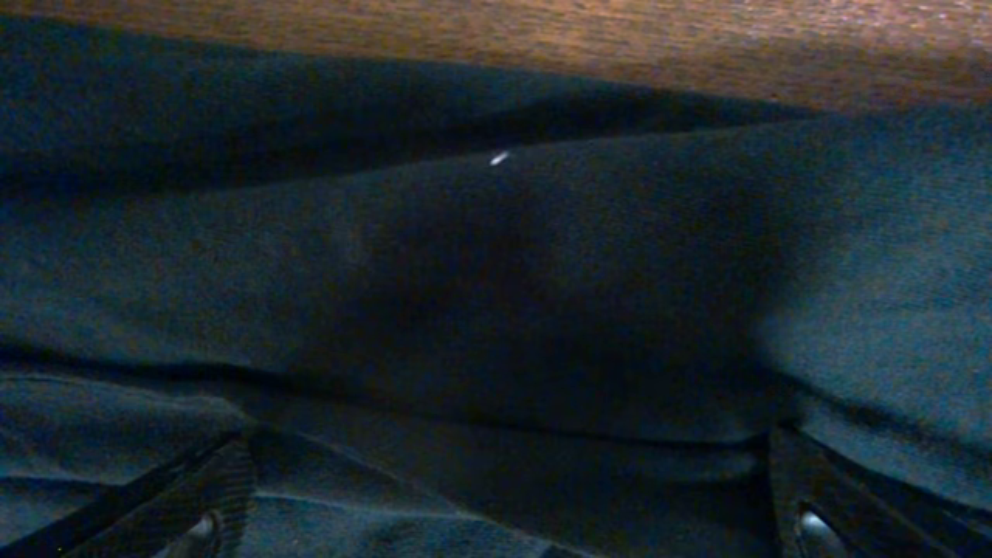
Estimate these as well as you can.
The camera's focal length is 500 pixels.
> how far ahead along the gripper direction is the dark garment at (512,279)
1.7 centimeters
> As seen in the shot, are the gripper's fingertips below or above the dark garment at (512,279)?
below
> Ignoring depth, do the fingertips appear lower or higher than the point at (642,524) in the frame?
higher
